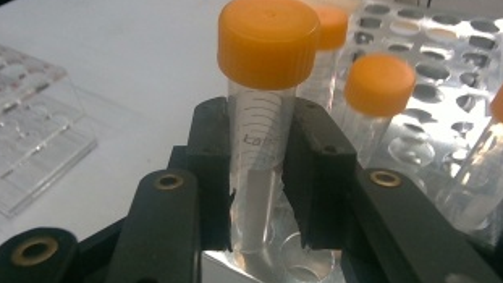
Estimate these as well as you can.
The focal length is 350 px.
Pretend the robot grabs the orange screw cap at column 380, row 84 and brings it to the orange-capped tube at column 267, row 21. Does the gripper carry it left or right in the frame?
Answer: Left.
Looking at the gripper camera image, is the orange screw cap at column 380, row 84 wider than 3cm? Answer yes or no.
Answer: No.
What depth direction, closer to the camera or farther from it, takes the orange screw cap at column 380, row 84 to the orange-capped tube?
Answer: Closer.
